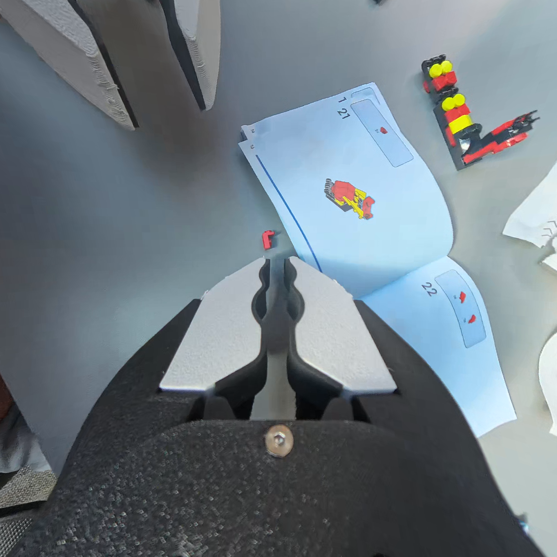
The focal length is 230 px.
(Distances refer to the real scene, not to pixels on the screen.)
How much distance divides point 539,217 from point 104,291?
0.307 meters

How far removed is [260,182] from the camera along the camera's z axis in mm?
141

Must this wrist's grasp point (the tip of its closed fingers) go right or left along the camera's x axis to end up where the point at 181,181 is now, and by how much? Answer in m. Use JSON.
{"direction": "left", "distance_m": 0.061}

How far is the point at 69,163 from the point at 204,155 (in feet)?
0.262

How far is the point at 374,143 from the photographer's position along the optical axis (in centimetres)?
15.3

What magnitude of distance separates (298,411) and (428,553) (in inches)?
5.01

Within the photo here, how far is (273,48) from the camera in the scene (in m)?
0.157

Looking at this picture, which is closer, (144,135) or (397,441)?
(397,441)

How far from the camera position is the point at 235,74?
154mm

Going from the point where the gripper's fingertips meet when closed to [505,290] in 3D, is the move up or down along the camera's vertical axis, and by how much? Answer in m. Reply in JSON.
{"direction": "down", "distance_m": 0.019}

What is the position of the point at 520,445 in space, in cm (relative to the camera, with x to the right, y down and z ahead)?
(18.2, 12.5, 17.5)

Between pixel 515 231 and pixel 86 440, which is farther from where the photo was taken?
pixel 515 231

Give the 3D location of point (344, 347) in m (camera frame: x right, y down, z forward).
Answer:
(0.021, 0.022, 0.075)

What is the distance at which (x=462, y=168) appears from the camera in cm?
17.2

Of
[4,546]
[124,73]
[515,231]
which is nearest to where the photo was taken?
[124,73]

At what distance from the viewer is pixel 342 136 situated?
15.2 centimetres

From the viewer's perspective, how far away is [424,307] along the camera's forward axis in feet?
0.511

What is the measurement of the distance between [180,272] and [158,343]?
3.19 inches

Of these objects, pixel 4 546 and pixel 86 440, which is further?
pixel 4 546

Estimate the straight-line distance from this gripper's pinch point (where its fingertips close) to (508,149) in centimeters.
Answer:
20.0

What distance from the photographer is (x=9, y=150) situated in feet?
0.450

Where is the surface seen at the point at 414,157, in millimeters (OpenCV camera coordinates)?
(89, -79, 152)

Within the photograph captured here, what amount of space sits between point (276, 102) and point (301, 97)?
1.7cm

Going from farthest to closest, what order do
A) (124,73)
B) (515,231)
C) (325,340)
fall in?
1. (515,231)
2. (124,73)
3. (325,340)

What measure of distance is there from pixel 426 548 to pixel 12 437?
0.366m

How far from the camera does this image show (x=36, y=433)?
137 mm

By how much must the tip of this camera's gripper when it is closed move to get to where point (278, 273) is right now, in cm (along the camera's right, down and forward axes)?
(0.1, 0.7, 1.3)
